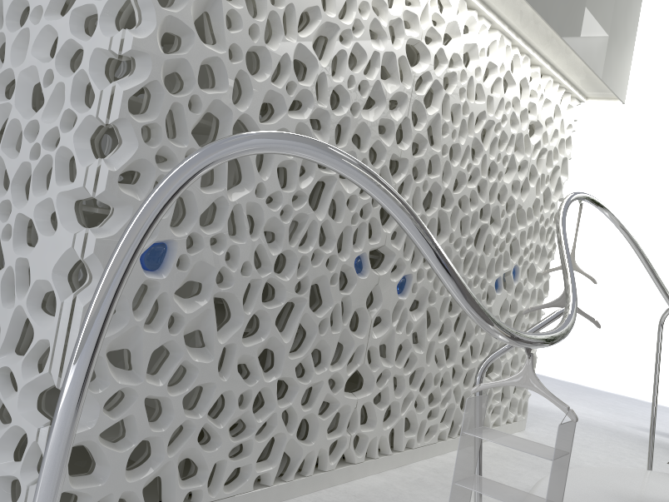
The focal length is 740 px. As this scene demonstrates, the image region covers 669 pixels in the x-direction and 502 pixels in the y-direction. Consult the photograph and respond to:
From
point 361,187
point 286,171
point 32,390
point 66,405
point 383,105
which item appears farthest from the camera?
point 383,105

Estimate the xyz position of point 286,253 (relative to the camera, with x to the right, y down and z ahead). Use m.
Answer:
(-0.24, 0.01, 3.72)

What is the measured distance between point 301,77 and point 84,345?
2.25 m

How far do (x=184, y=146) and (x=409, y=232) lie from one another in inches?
51.7

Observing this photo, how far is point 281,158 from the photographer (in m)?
3.53

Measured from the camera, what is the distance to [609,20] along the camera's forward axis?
594 cm

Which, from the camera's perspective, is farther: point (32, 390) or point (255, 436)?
point (255, 436)

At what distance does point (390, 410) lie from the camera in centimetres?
500

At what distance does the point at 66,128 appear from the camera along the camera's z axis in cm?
297

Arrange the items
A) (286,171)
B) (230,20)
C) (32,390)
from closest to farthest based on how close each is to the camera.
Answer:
(32,390), (230,20), (286,171)

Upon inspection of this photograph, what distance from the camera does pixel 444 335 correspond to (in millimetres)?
5298

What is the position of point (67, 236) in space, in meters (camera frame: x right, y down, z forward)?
(-1.02, -0.05, 2.85)

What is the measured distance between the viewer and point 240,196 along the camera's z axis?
11.0 ft

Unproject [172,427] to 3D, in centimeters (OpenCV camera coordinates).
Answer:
(-70, 76, 322)

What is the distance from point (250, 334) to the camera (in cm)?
373

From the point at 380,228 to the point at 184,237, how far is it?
1528 mm

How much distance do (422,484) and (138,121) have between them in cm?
300

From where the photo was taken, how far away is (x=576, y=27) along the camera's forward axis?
5353 mm

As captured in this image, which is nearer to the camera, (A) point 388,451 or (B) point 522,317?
(A) point 388,451

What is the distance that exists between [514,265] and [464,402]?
123 cm

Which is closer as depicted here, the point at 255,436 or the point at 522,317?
the point at 255,436

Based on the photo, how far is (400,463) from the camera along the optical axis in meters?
4.97

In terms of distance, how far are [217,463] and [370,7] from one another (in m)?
2.47
